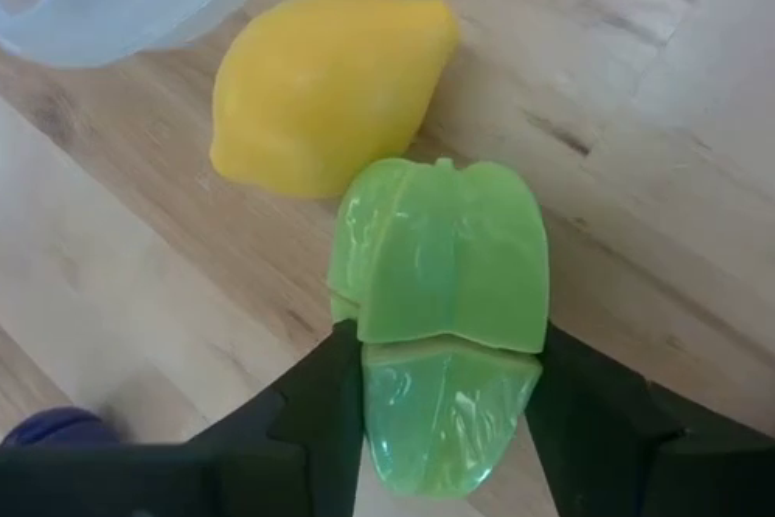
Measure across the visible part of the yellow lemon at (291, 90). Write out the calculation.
Real span ≈ 4.7 cm
Endpoints: (215, 84), (428, 103)
Span in pixels = √((428 - 215)² + (103 - 84)²) = 214 px
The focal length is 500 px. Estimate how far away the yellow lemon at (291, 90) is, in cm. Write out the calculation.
Distance = focal length · real span / span in pixels = 500 · 4.7 / 214 = 11.0 cm
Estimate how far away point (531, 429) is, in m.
0.099
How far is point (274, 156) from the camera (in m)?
0.106
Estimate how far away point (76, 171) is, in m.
0.182
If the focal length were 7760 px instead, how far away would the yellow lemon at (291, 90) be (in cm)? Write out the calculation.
Distance = focal length · real span / span in pixels = 7760 · 4.7 / 214 = 170.4 cm
